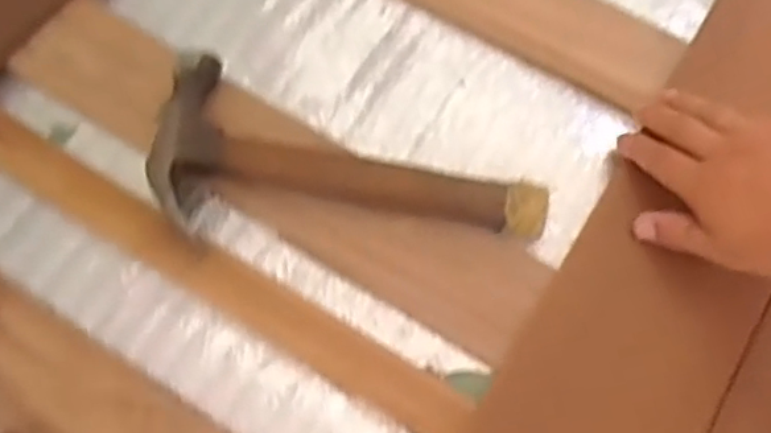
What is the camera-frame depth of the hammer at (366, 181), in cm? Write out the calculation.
Edge pixels: (172, 85), (541, 237)
Real size across the line of sight: about 28.4 cm
Size in the image = sqrt((541 - 172)^2 + (237 - 85)^2) = 399 px
Focal length: about 790 px
Distance = focal length * real size / size in the image = 790 * 28.4 / 399 = 56.2 cm
